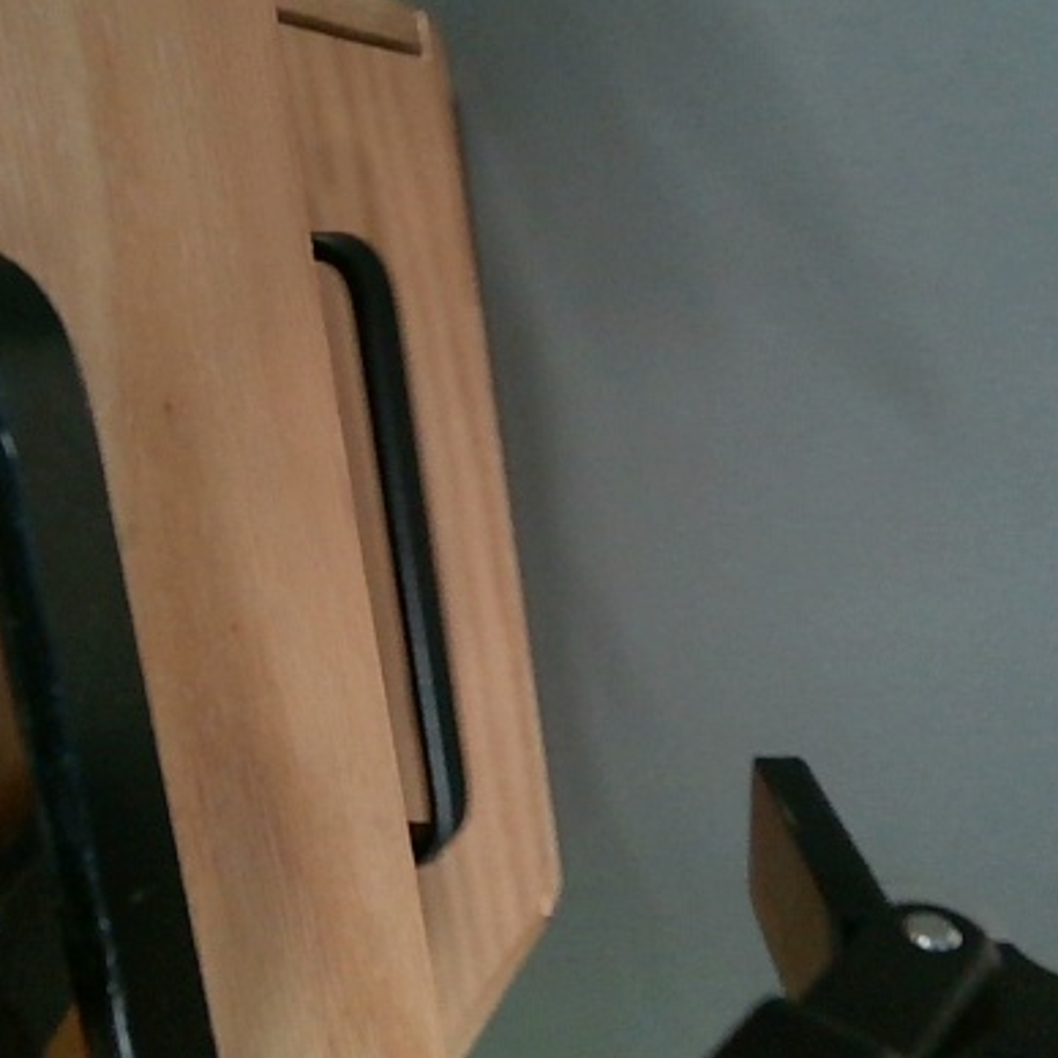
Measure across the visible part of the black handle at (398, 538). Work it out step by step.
Physical span ≈ 16.3 cm
Edges: (348, 236), (449, 841)
Span in pixels = √((449 − 348)² + (841 − 236)²) = 613 px
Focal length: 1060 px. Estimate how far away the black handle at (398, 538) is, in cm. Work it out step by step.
Distance = focal length × physical span / span in pixels = 1060 × 16.3 / 613 = 28.2 cm
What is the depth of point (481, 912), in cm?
35.2
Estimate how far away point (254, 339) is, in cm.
20.5
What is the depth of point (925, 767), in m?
0.341
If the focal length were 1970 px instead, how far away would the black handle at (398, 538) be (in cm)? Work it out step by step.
Distance = focal length × physical span / span in pixels = 1970 × 16.3 / 613 = 52.4 cm
